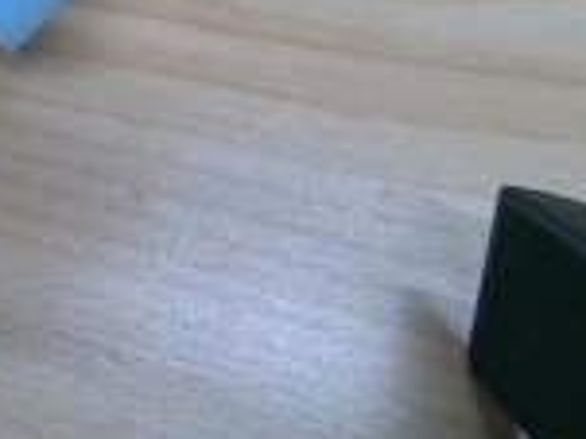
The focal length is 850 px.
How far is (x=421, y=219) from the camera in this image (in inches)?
4.60

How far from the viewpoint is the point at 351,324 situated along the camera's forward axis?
108 mm

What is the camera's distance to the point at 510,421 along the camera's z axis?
106mm

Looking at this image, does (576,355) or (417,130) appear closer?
(576,355)

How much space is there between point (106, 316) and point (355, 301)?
0.031 metres

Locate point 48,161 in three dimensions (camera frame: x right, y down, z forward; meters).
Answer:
(-0.032, -0.008, 0.109)

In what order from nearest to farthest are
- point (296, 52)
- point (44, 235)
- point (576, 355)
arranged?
point (576, 355), point (44, 235), point (296, 52)

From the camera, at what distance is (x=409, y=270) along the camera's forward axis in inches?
4.45

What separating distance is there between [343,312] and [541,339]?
0.027m

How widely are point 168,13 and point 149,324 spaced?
0.049 meters

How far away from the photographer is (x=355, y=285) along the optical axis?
110 mm

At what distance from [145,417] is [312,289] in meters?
0.027

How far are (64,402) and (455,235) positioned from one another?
55 mm

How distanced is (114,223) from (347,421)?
37 mm

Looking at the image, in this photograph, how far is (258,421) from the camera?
0.099m

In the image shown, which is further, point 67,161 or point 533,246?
point 67,161

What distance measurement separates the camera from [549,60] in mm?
134

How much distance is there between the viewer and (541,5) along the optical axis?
0.455 feet

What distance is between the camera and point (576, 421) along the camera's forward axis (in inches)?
3.29

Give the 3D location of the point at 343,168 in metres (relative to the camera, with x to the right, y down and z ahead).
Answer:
(0.006, -0.007, 0.118)

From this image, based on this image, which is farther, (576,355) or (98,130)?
(98,130)

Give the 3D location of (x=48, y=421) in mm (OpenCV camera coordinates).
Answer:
(-28, 23, 94)

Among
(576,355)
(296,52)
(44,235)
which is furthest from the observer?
(296,52)
